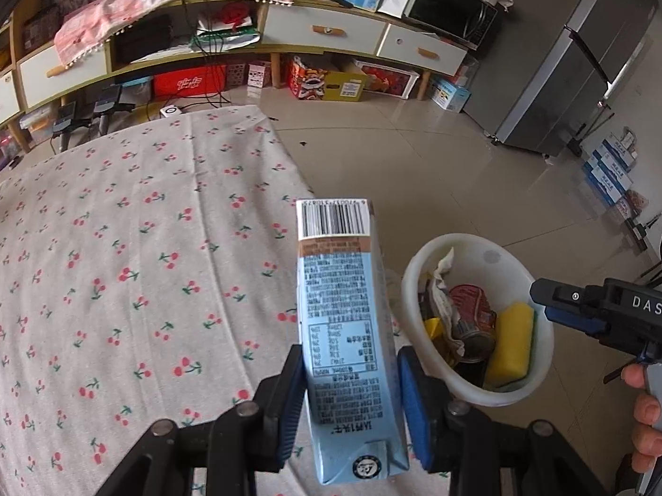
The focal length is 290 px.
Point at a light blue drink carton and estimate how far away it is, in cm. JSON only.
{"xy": [357, 424], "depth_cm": 9.7}
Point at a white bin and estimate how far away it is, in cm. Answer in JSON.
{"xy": [482, 263], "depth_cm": 32.6}
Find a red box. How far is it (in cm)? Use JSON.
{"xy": [202, 79], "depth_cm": 76.6}
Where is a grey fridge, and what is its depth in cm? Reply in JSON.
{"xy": [537, 84], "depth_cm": 90.4}
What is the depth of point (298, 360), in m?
0.10
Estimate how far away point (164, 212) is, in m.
0.20
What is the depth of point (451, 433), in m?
0.07
